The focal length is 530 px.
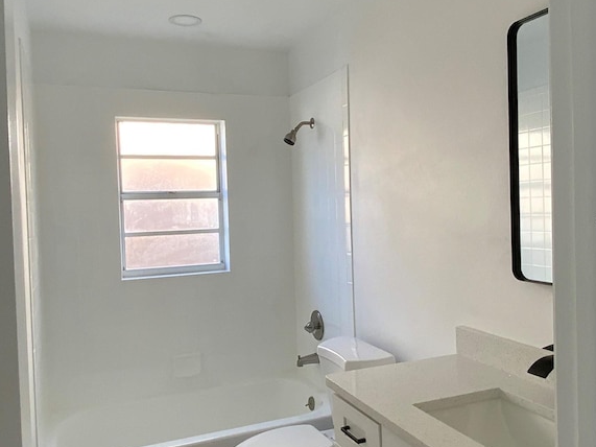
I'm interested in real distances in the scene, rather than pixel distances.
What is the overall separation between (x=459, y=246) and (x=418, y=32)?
867 mm

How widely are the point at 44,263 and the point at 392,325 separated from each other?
6.34 ft

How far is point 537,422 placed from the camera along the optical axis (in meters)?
1.39

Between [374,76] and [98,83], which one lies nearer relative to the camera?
[374,76]

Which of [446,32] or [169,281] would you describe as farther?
[169,281]

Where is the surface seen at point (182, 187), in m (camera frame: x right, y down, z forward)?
(-0.74, -0.23, 3.36)

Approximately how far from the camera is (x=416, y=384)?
1.59 metres

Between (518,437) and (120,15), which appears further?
(120,15)

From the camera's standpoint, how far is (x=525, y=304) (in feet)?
5.32

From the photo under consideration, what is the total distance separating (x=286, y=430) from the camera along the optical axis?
2324 millimetres

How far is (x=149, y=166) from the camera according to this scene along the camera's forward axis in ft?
10.8

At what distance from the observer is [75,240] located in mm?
3001

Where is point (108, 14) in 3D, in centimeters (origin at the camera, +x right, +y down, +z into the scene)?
(-97, -107, 270)

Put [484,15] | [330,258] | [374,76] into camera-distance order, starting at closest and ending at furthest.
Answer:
[484,15] → [374,76] → [330,258]

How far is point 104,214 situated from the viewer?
120 inches

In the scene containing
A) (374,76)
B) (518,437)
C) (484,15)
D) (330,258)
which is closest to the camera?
(518,437)

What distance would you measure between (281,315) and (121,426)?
1147mm

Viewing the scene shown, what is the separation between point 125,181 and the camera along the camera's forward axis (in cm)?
322

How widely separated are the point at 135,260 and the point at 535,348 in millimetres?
2414

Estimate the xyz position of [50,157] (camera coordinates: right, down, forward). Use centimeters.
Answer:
(-137, -37, 293)

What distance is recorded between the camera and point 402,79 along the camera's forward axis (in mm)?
2196

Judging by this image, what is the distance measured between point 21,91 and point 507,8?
176 centimetres

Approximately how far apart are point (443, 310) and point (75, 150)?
218 centimetres
